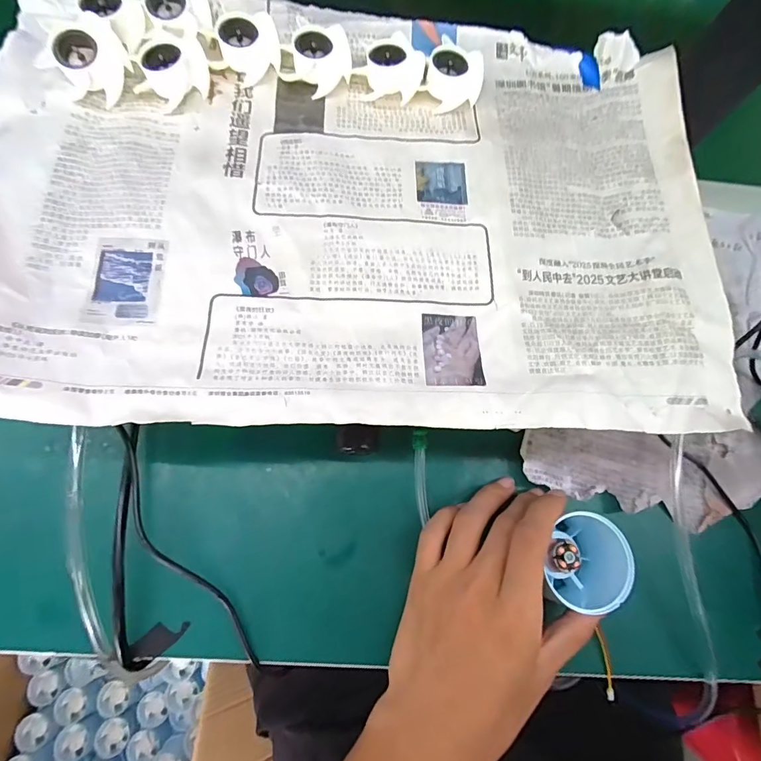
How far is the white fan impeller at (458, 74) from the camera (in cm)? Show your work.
Edges: (445, 35), (445, 113)
True size ≈ 4.8 cm
Size in pixels = 113 - 35 = 78 px
Focal length ≈ 410 px
Distance from the camera = focal length × true size / size in pixels = 410 × 4.8 / 78 = 25.2 cm
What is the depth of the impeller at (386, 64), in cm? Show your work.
Edges: (402, 33), (402, 105)
True size ≈ 4.4 cm
Size in pixels = 105 - 33 = 72 px
Distance from the camera = focal length × true size / size in pixels = 410 × 4.4 / 72 = 25.1 cm
